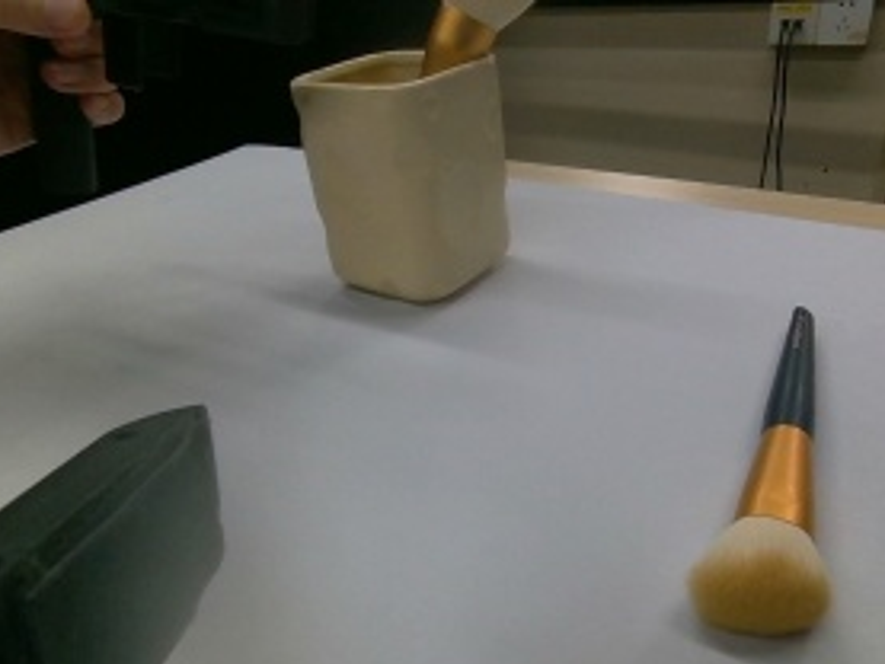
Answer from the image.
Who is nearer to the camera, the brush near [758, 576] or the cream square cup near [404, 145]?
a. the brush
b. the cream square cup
a. the brush
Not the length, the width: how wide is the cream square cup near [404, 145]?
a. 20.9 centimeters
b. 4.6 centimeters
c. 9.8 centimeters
c. 9.8 centimeters
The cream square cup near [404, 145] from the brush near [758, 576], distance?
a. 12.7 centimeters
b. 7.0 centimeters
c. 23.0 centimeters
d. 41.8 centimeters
c. 23.0 centimeters
